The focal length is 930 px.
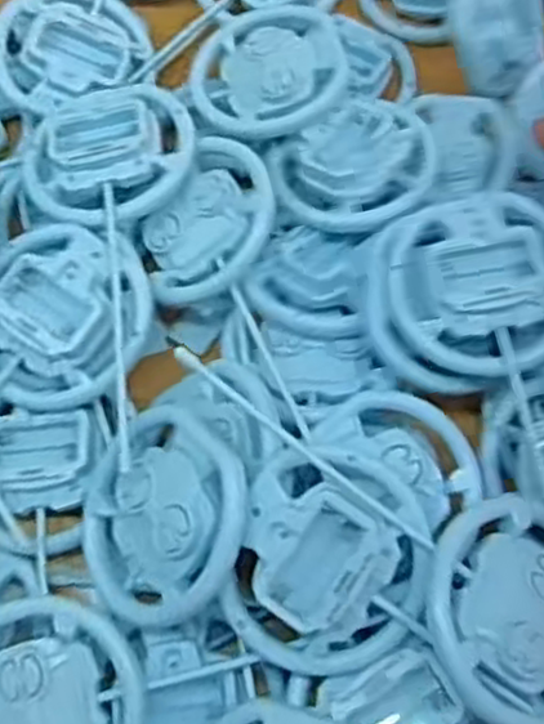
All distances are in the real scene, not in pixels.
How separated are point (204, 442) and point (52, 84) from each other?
26.8 centimetres

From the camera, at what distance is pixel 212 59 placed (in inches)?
23.55

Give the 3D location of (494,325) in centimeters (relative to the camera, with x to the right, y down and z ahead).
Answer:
(11.7, -1.9, 48.1)

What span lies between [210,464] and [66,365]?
0.359 ft

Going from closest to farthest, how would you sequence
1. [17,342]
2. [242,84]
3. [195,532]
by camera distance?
1. [195,532]
2. [17,342]
3. [242,84]

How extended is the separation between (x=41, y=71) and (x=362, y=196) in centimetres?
22.6

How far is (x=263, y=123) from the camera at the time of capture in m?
0.559

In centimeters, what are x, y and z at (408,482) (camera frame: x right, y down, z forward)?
(6.9, 6.0, 47.5)

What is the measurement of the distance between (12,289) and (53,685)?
205 mm

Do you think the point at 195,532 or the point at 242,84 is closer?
the point at 195,532

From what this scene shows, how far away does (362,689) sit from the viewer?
45.7cm

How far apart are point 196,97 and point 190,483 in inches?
9.91

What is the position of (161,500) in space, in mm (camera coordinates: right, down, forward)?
(-54, 68, 484)

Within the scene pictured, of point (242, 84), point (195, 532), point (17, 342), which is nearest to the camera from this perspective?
point (195, 532)

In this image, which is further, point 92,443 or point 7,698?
point 92,443

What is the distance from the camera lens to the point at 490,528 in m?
0.476

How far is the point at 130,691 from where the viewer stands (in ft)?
1.565

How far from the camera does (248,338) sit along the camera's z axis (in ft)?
1.738

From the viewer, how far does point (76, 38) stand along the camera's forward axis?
0.597 metres

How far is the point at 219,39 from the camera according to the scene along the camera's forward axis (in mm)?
600

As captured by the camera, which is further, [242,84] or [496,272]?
[242,84]

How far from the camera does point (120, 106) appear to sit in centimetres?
56.0

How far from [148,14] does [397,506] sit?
417mm
